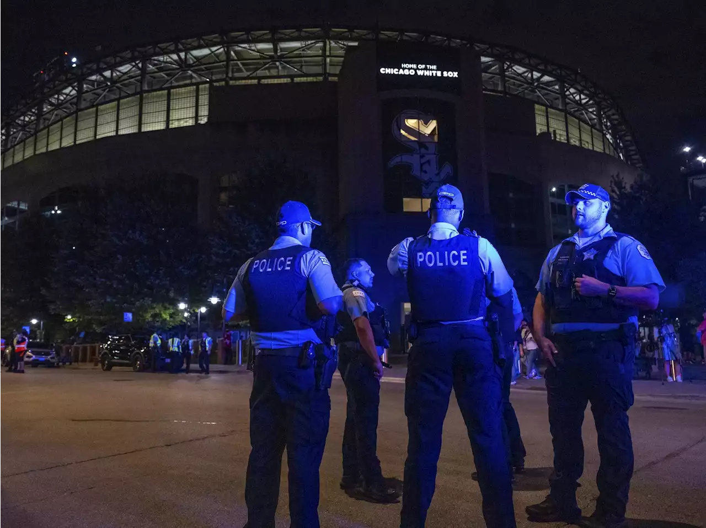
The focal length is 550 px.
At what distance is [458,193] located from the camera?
11.5ft

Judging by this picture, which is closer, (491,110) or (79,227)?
(79,227)

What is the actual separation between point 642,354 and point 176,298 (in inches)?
925

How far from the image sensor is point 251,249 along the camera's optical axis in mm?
27938

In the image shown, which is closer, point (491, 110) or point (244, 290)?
point (244, 290)

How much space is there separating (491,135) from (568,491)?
4380 cm

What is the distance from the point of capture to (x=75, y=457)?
573cm

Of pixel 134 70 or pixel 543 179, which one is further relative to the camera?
pixel 134 70

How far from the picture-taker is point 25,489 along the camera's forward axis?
4.52m

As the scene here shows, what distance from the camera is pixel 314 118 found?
4469cm

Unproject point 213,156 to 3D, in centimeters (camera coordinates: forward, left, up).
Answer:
(4462, 1124, 871)

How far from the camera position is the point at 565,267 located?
12.3 feet

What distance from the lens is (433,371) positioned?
322 centimetres

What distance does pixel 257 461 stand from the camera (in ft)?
10.5

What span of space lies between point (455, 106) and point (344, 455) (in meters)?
36.5

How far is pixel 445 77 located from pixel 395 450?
36370mm

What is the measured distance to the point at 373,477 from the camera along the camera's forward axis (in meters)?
4.34

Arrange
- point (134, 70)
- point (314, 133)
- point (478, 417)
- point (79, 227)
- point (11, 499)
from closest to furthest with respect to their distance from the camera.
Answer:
1. point (478, 417)
2. point (11, 499)
3. point (79, 227)
4. point (314, 133)
5. point (134, 70)

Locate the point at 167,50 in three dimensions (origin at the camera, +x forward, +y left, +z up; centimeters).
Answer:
(5156, 1731, 1989)

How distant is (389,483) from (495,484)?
1.81m

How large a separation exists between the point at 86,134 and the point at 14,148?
14981mm

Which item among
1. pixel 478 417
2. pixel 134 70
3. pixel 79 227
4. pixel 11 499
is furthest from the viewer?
pixel 134 70

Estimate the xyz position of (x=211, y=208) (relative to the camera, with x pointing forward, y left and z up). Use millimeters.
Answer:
(43875, 11229, 4400)
